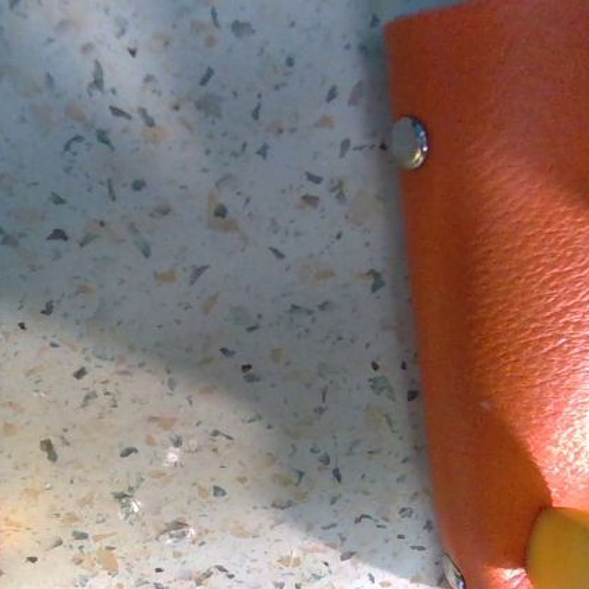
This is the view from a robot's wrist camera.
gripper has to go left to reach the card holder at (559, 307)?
No

